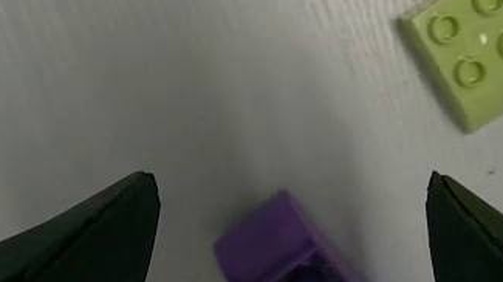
**Judging by the photo, is the lime green brick @ <472, 34> more to the left or more to the right than the small purple brick @ <287, 273>?**
right

**With the lime green brick @ <472, 34> as the fixed target, is the small purple brick @ <287, 273> moved down or up in the image?**
up

**If the gripper moves 3 centimetres forward, will its fingertips undershoot the lime green brick @ <472, 34>? Write 1 for yes and 0 for no.**
1

